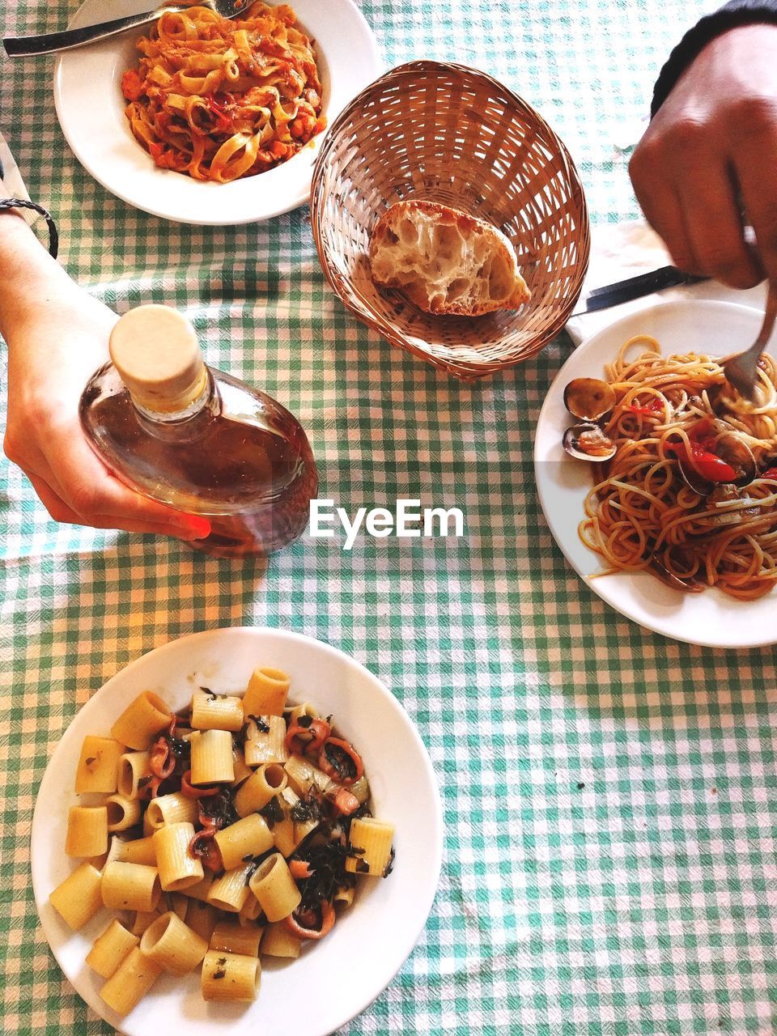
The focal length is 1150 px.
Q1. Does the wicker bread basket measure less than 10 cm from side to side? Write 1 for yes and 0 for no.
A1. 0

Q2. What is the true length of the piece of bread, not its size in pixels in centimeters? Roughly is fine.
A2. 10 cm.

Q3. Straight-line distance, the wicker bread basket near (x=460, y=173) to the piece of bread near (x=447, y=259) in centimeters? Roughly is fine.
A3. 8 cm.

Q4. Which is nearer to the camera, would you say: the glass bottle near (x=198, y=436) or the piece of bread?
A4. The glass bottle.

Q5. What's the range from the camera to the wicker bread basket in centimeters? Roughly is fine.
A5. 70 cm.

